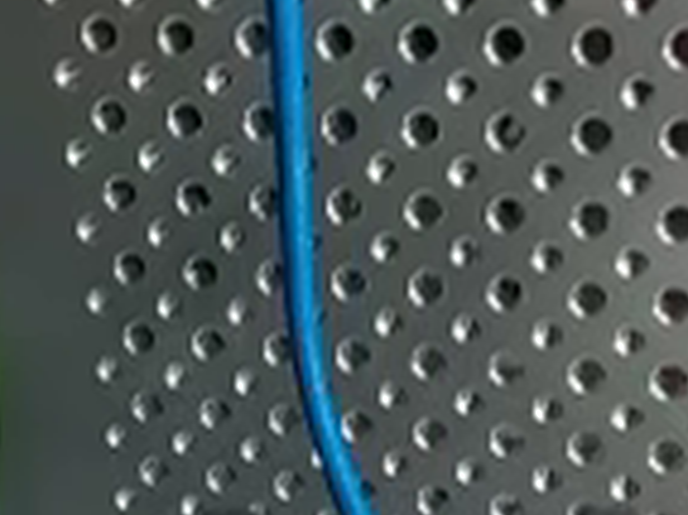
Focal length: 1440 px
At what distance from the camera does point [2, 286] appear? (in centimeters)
Approximately 39.3 cm.

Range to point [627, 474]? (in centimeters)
Approximately 35.6 cm.

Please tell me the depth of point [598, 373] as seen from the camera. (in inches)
Approximately 13.9 in.

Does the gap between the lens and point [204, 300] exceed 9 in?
Yep.

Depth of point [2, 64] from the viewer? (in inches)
Approximately 14.3 in.

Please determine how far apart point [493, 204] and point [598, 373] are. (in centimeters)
Approximately 5.1 cm.

